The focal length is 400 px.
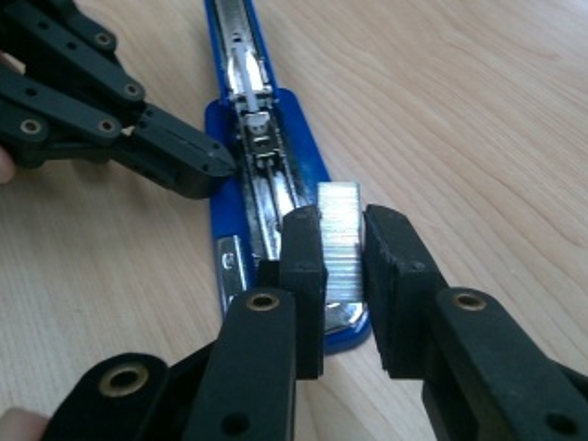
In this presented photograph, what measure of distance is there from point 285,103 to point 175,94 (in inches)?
2.67

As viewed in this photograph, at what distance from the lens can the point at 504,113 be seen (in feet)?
0.69

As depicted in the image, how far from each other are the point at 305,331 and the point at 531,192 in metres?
0.16

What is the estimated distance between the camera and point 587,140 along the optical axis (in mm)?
199

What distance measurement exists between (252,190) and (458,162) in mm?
106

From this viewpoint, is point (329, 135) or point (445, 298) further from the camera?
point (329, 135)

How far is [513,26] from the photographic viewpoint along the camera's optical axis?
249mm

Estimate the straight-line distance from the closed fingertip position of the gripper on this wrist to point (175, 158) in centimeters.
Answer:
7.3

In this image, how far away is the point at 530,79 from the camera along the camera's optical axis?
223mm

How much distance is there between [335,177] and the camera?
0.631 ft

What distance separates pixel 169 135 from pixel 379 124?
0.11m

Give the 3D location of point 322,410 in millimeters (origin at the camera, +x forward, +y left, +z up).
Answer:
(140, -10, -67)

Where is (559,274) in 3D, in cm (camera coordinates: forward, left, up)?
(16.2, -11.1, -2.3)

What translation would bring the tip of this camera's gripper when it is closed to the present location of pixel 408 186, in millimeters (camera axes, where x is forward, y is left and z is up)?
(76, -41, 23)

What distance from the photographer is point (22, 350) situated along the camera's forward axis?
156mm

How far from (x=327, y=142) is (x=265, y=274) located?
0.439 feet

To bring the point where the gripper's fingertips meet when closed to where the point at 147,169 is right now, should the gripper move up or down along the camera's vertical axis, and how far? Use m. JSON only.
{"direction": "up", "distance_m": 0.025}

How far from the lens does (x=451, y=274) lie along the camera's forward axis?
0.538 ft

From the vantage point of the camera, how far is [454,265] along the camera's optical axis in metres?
0.17

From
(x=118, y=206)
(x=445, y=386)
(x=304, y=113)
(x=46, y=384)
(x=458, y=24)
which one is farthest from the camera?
(x=458, y=24)

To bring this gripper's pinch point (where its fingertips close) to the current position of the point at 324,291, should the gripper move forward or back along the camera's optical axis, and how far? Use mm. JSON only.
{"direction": "back", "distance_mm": 34}

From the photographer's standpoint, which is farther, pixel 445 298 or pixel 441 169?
pixel 441 169

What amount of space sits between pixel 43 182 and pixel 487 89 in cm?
23.9

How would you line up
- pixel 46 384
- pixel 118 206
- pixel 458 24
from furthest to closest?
pixel 458 24, pixel 118 206, pixel 46 384

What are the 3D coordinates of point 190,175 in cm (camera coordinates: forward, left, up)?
(15.4, 3.9, 1.7)

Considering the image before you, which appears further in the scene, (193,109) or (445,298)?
(193,109)

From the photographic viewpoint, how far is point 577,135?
0.659 feet
